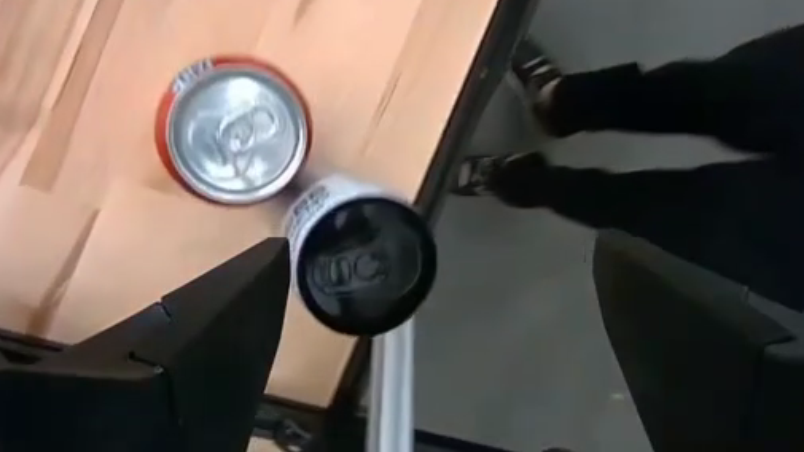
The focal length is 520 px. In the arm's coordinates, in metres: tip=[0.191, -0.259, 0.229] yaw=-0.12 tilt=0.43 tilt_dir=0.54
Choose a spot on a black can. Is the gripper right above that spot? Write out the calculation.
Black can: at (363, 263)
Going straight down, the gripper lands at: (334, 204)
Offset right in the picture ≈ 0.012 m
Offset up in the picture ≈ -0.023 m
Picture right, in the arm's axes = (cos(yaw), sin(yaw)) = (cos(-0.12), sin(-0.12)) = (0.993, -0.120)
Picture up, in the arm's axes = (-sin(yaw), cos(yaw)) = (0.120, 0.993)
Move = offset right · picture right + offset up · picture up = 0.012 · (0.993, -0.120) + (-0.023) · (0.120, 0.993) = (0.009, -0.024) m
Target = tip + move = (0.191, -0.259) + (0.009, -0.024) = (0.200, -0.283) m
Length of the move = √(0.009² + (-0.024)²) = 0.026 m
Lined up (within 0.02 m)? 0.026 ≥ 0.02, so no
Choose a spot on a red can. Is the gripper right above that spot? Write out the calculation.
Red can: at (234, 132)
Going straight down, the gripper lands at: (334, 204)
Offset right in the picture ≈ -0.032 m
Offset up in the picture ≈ 0.026 m
Picture right, in the arm's axes = (cos(yaw), sin(yaw)) = (cos(-0.12), sin(-0.12)) = (0.993, -0.120)
Picture up, in the arm's axes = (-sin(yaw), cos(yaw)) = (0.120, 0.993)
Move = offset right · picture right + offset up · picture up = -0.032 · (0.993, -0.120) + 0.026 · (0.120, 0.993) = (-0.029, 0.030) m
Target = tip + move = (0.191, -0.259) + (-0.029, 0.030) = (0.162, -0.229) m
Length of the move = √((-0.029)² + 0.030²) = 0.042 m
Lined up (within 0.02 m)? 0.042 ≥ 0.02, so no
